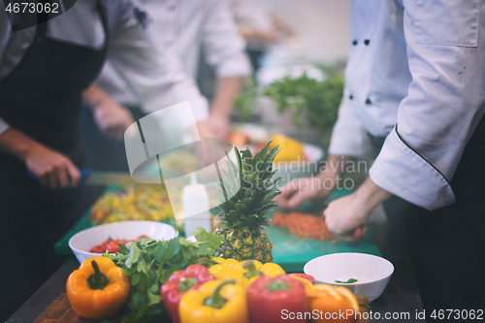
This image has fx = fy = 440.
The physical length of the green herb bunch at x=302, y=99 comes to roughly 29.1 cm.
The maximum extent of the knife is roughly 32.7 cm.
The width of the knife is 3.6 cm.
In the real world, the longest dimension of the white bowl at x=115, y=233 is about 18.8 cm.
